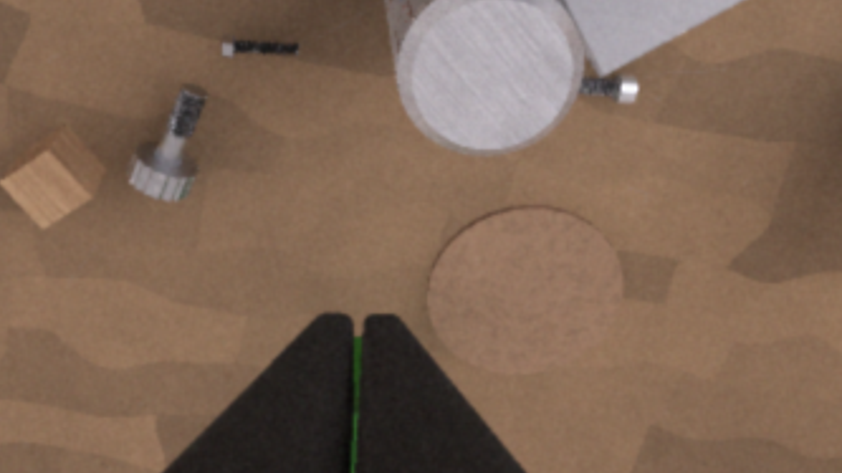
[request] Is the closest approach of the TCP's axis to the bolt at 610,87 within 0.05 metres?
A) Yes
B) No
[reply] B) No
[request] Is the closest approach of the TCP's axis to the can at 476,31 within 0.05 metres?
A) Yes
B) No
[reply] A) Yes
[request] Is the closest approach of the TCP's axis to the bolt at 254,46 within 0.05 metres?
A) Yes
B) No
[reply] B) No
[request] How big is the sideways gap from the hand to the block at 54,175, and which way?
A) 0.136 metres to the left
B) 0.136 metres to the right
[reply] A) 0.136 metres to the left
